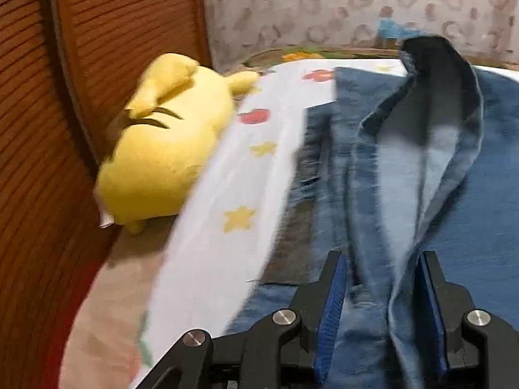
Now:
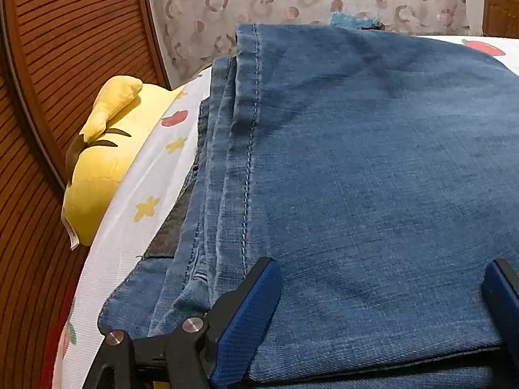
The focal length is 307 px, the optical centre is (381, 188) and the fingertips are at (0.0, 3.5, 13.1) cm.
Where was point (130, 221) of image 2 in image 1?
[218, 230]
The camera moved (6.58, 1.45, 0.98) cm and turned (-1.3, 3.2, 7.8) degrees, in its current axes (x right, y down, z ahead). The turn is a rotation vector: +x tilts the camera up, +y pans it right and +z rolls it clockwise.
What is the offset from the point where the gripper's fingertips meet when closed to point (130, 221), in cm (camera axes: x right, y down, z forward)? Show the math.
Same point in image 1: (218, 230)
Lens distortion: too large to triangulate
Depth by eye ~ 15.7 cm
Right of the camera ~ -17.2 cm
Down from the camera ~ 2.2 cm
Offset = (right, down, depth) - fingertips = (-17.2, 2.2, 15.7) - (0.0, 3.5, 13.1) = (-17.2, -1.3, 2.6) cm
Between the fingers? no
